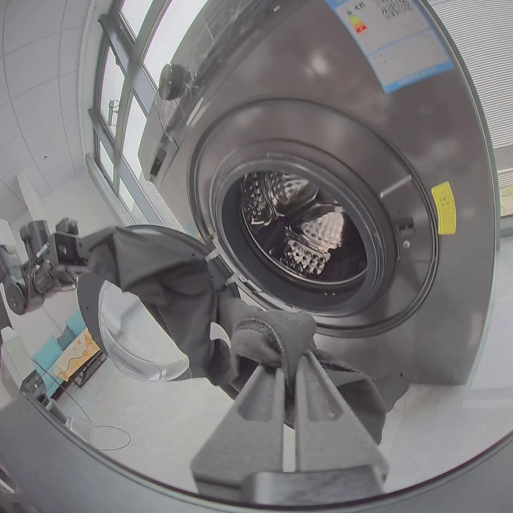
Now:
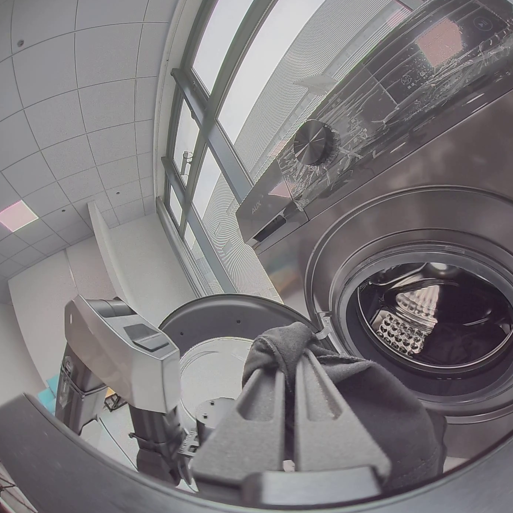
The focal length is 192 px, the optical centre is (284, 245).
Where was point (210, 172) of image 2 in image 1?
[137, 119]
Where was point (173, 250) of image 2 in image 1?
[108, 209]
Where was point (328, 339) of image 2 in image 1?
[221, 259]
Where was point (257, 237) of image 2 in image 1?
[152, 172]
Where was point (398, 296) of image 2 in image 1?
[303, 225]
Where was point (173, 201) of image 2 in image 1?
[103, 156]
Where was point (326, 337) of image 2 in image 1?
[218, 256]
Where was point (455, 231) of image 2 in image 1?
[276, 140]
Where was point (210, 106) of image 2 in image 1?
[136, 49]
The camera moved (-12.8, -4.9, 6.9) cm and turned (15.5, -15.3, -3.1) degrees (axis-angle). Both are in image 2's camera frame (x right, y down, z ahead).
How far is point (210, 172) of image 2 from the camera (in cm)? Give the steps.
In image 1: (137, 119)
Lens distortion: too large to triangulate
Estimated depth ≈ 193.3 cm
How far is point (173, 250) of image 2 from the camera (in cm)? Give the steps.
In image 1: (108, 209)
Lens distortion: too large to triangulate
Estimated depth ≈ 361.2 cm
